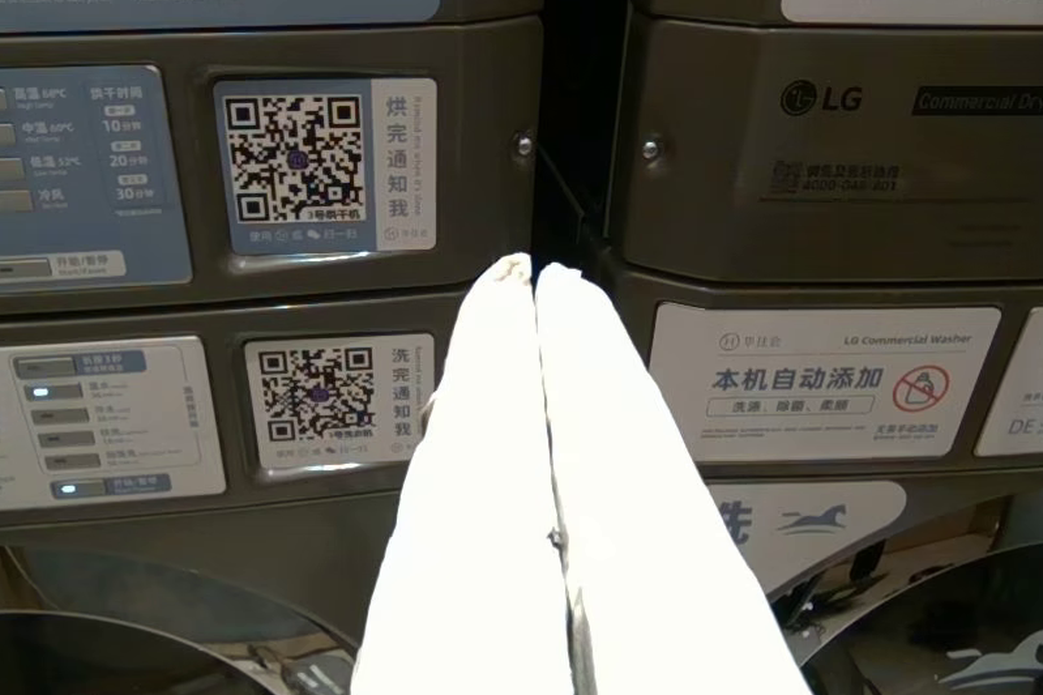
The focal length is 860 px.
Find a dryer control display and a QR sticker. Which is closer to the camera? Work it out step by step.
Dryer control display: pixel (80, 421), depth ≈ 45.4 cm
QR sticker: pixel (294, 133), depth ≈ 39.6 cm
Compare the depths: 39.6 < 45.4
Closer: QR sticker
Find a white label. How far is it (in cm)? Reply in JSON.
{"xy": [811, 386], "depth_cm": 49.2}
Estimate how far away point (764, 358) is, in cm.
48.1
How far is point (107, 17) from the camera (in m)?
0.356
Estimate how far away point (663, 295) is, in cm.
46.9
